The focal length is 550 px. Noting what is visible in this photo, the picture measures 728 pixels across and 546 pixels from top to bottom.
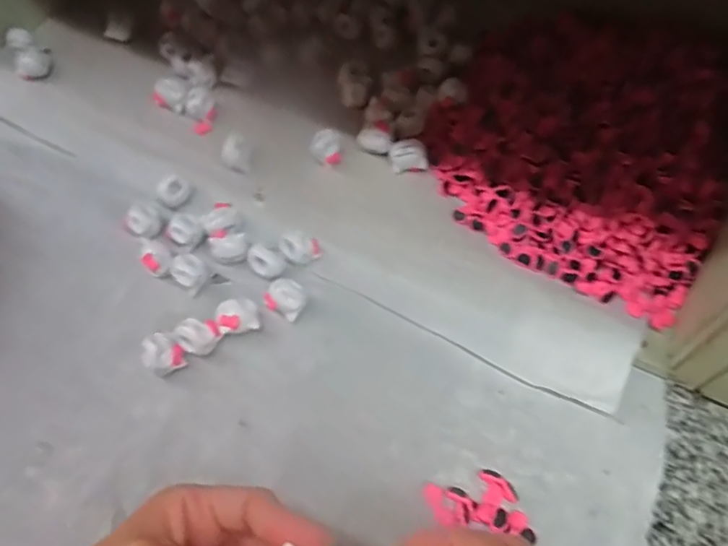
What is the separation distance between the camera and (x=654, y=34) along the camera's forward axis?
1.437ft

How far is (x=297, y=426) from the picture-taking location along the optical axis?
32.3 centimetres

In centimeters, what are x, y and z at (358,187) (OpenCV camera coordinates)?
(-0.4, -6.2, 39.8)

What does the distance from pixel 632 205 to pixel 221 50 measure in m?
0.342

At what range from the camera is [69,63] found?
45.8cm

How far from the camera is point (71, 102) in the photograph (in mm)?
445

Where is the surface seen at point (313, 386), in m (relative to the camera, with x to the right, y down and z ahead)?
(-0.031, 0.069, 0.336)

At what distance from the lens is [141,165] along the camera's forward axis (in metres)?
0.425

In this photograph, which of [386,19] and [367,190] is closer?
[367,190]

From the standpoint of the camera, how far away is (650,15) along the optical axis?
466 millimetres

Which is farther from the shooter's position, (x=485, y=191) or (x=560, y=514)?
(x=485, y=191)

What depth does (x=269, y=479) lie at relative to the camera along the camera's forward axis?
30.6 cm

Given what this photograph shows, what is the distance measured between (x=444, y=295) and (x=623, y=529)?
0.541 ft

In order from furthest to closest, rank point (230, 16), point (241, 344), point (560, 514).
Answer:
point (230, 16) → point (241, 344) → point (560, 514)

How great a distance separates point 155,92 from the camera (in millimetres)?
425

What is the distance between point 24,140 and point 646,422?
48.3 centimetres

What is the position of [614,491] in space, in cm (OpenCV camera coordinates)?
(13.9, 12.1, 30.5)

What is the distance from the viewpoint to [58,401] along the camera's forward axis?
1.095ft

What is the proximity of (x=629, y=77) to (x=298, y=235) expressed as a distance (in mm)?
276

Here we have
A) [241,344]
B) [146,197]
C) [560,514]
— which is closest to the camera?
[560,514]

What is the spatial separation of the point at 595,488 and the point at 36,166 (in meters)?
0.444

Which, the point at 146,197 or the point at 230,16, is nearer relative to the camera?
the point at 146,197

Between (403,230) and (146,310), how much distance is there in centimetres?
18.0
